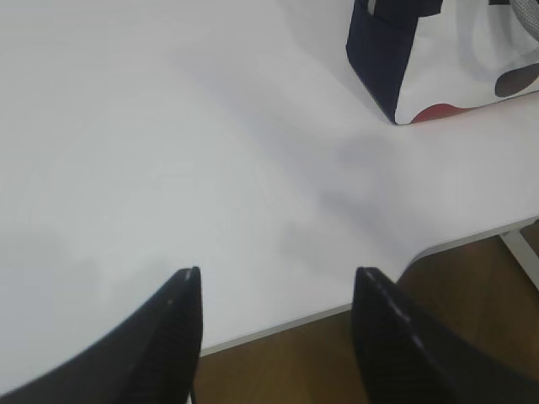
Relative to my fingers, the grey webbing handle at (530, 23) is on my right.
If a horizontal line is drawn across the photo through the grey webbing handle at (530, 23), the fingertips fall below it.
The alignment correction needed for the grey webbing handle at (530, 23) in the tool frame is 7.9 inches to the right and 3.0 inches up.
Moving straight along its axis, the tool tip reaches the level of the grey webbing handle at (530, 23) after 9.9 inches.
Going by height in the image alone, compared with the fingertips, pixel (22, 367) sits lower.
